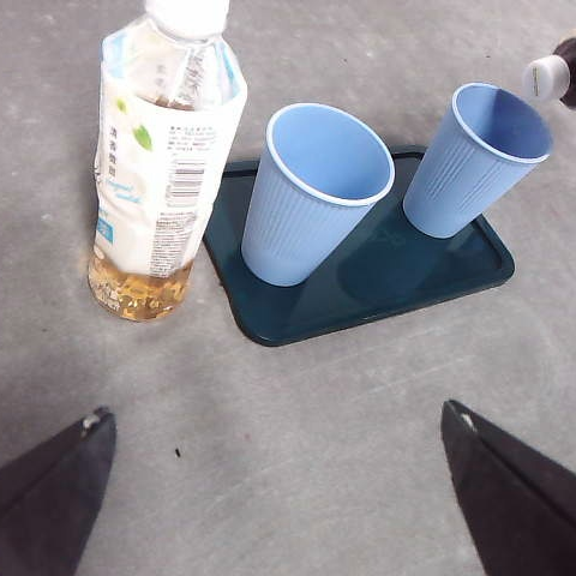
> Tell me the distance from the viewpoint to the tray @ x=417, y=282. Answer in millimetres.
439 millimetres
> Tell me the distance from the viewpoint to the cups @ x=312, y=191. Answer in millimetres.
302 millimetres
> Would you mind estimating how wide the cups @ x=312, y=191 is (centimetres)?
7.3 centimetres
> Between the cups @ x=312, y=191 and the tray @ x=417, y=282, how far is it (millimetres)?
172 millimetres
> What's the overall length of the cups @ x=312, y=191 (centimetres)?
11.8 centimetres
